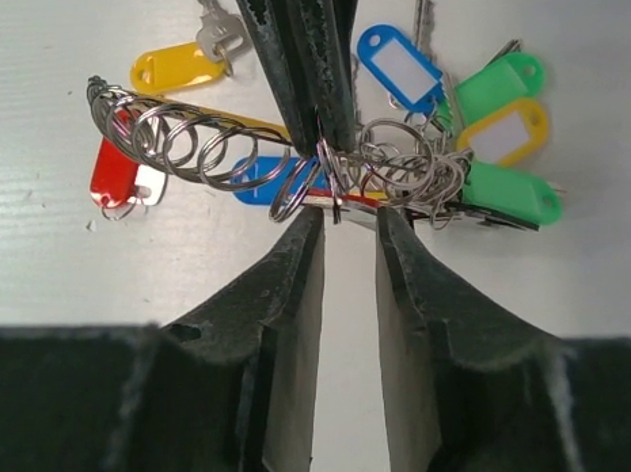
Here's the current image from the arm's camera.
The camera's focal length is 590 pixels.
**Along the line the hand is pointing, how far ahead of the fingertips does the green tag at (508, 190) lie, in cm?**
4.6

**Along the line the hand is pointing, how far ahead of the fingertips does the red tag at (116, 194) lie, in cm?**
7.8

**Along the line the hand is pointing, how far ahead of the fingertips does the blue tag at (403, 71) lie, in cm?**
11.1

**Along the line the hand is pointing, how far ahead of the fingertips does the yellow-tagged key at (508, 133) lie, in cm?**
7.9

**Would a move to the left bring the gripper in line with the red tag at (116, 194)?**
Yes

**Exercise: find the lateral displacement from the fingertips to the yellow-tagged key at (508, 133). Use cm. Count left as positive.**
-6.6

